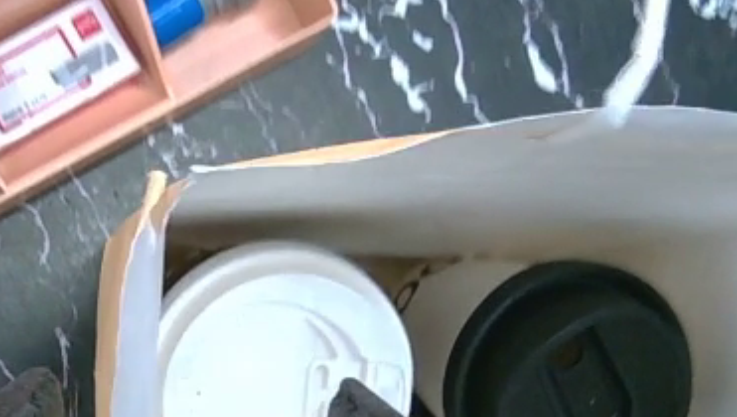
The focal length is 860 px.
> How far off is point (20, 34) from whoever took this picture?
1. 0.337 m 2. 0.569 m 3. 0.199 m
1
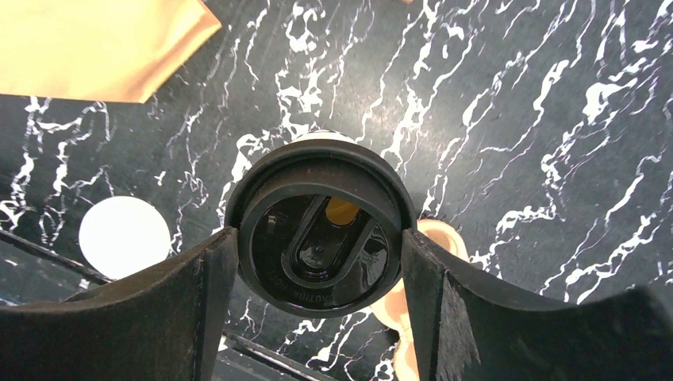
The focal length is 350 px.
> How far off is point (283, 98) from whoever took this picture?
1. 0.057 m 2. 0.187 m 3. 0.341 m 4. 0.103 m
3
